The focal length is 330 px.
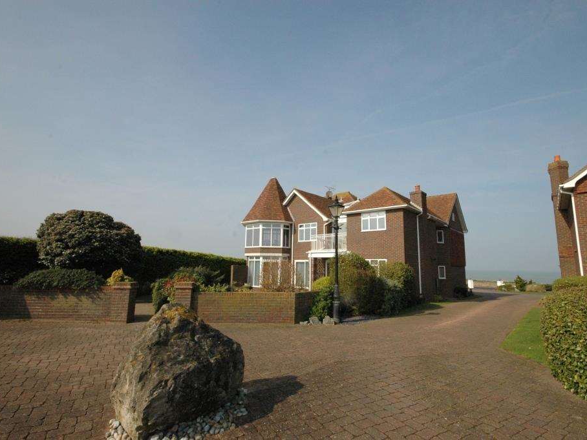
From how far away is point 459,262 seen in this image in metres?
28.1

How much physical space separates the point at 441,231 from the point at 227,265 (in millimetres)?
18479

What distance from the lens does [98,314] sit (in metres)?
11.8

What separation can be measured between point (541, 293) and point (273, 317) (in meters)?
30.1

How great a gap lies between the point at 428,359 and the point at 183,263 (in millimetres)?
20622

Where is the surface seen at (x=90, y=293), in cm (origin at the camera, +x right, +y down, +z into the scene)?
(-729, 264, 1197)

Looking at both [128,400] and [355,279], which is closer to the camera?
[128,400]

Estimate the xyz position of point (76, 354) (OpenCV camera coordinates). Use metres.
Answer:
(-4.88, 3.04, 7.52)

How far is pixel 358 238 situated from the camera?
2271 centimetres

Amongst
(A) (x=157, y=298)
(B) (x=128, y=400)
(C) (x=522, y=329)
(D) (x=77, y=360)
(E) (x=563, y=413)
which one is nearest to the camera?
(B) (x=128, y=400)

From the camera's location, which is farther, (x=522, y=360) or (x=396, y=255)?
(x=396, y=255)

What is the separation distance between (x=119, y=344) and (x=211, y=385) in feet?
18.1

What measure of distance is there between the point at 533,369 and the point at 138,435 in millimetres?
7525

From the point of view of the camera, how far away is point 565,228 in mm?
18401

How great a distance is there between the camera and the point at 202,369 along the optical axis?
434 cm

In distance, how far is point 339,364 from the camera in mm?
6782

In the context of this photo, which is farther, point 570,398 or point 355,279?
point 355,279

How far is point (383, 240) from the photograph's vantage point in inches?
840

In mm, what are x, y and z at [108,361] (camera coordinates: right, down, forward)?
(-3906, 3010, 7057)

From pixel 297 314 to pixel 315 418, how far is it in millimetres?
7804

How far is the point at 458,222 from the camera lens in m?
29.8

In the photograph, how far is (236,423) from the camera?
4.31 meters

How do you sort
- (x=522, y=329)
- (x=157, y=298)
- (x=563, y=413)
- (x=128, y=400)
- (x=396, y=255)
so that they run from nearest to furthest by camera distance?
(x=128, y=400), (x=563, y=413), (x=522, y=329), (x=157, y=298), (x=396, y=255)
